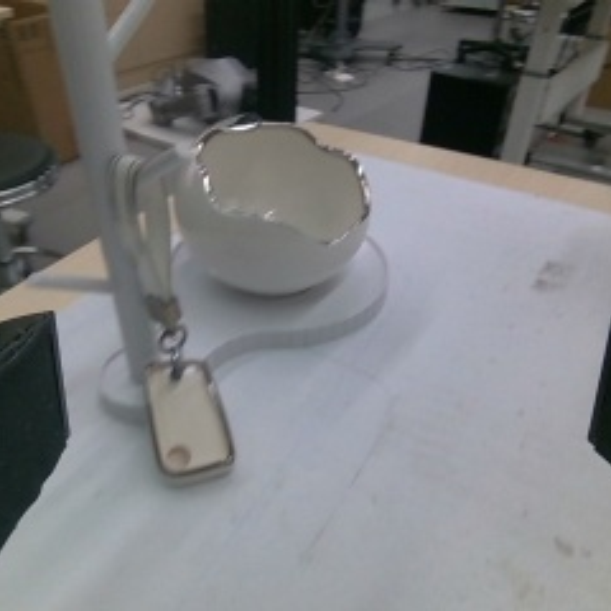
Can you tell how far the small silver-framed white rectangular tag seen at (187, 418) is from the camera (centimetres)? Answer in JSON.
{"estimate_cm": 30.1}
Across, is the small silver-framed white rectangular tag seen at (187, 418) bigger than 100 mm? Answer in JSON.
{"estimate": false}
